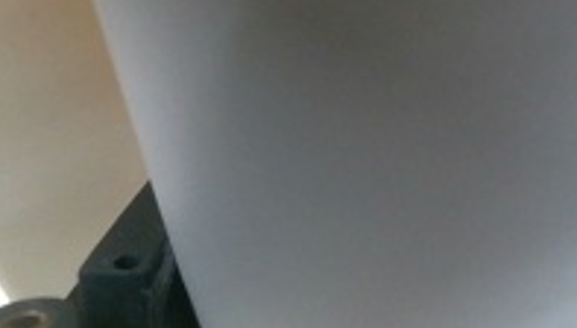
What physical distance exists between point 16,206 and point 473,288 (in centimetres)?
10.4

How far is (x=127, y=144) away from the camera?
12.9cm

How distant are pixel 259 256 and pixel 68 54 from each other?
0.240 ft

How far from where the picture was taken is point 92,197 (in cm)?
12.8

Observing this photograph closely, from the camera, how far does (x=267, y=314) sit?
0.066 m

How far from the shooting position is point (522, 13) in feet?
0.124

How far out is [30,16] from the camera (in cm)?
11.1

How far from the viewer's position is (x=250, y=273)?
63 millimetres

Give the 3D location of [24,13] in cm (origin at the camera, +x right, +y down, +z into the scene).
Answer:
(-4.5, -2.6, 11.1)

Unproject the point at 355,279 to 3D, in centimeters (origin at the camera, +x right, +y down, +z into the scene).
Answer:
(0.6, 1.0, 5.7)

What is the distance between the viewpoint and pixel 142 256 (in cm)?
7.8

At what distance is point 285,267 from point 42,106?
79 millimetres

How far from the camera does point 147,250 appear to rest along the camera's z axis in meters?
0.079

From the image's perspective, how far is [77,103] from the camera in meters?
0.122

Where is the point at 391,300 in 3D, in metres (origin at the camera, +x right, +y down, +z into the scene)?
(0.009, 0.012, 0.058)
